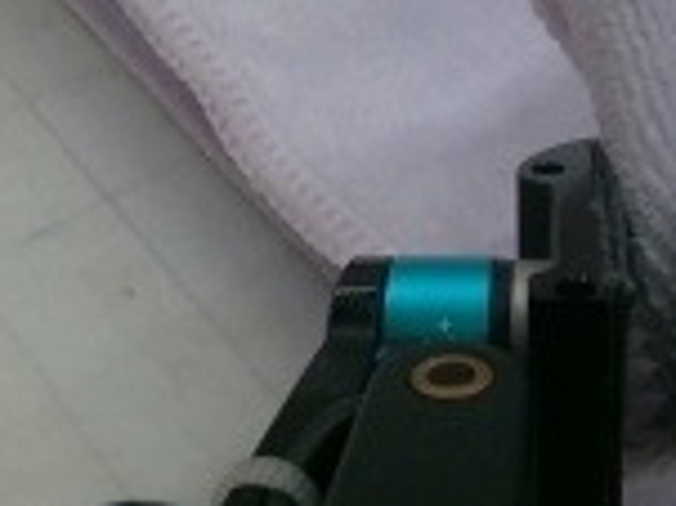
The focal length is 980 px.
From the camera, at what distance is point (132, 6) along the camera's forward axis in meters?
0.144

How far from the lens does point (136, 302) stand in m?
0.137

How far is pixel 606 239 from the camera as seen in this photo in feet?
0.269

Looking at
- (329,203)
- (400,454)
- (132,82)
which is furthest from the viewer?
(132,82)

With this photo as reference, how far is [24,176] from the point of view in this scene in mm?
149

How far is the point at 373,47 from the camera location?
16.2cm

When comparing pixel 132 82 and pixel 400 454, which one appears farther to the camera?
pixel 132 82

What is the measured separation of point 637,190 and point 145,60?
0.088 meters

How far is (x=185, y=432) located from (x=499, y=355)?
0.062 meters

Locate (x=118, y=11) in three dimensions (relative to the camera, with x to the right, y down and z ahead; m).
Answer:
(-0.033, -0.037, 0.157)

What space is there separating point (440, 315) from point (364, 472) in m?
0.023

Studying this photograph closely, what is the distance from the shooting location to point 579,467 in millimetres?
78

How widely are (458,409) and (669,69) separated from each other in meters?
0.058

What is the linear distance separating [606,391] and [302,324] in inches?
2.36

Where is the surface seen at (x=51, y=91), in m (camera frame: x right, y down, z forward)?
(-0.043, -0.025, 0.159)

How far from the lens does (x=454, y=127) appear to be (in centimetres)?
14.8

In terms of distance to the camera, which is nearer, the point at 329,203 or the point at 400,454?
the point at 400,454

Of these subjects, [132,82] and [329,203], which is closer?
[329,203]

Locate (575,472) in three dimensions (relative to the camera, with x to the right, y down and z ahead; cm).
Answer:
(1.9, 1.8, 7.8)

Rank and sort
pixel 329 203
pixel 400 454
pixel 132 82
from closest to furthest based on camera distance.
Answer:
pixel 400 454 < pixel 329 203 < pixel 132 82

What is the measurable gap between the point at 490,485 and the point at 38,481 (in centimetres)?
7.7

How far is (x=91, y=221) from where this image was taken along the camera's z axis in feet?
0.474

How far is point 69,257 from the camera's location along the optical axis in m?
0.141
